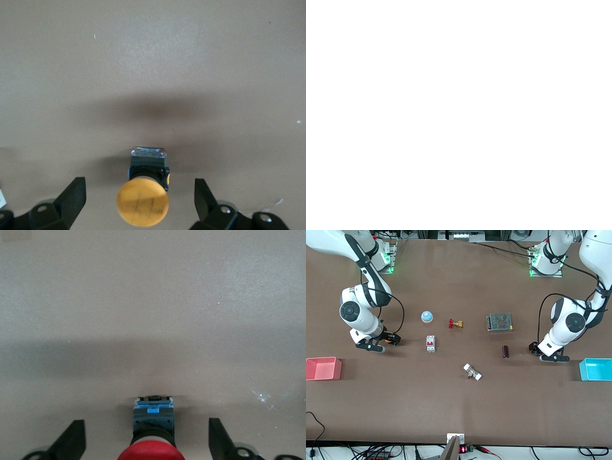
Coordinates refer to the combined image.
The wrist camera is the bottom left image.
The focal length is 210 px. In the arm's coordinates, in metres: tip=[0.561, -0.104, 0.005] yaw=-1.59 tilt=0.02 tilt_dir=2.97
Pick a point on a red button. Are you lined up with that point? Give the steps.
Red button: pixel (151, 454)
Going straight down, the gripper lands at: (149, 415)
Error right in the image ~ 0.006 m
Error up in the image ~ 0.013 m (as if seen from straight overhead; perspective puts the point's pixel below the landing spot)
Image right, in the arm's axes = (cos(yaw), sin(yaw)) = (cos(-1.59), sin(-1.59)) = (-0.019, -1.000)
Image up, in the arm's axes = (-sin(yaw), cos(yaw)) = (1.000, -0.019)
Move = error right * image right + error up * image up = 0.006 * (-0.019, -1.000) + 0.013 * (1.000, -0.019) = (0.013, -0.006) m
Target = tip + move = (0.561, -0.104) + (0.013, -0.006) = (0.574, -0.110) m
Distance to move = sqrt(0.013**2 + (-0.006)**2) = 0.014 m
Lined up (within 0.02 m)? 0.014 < 0.02, so yes
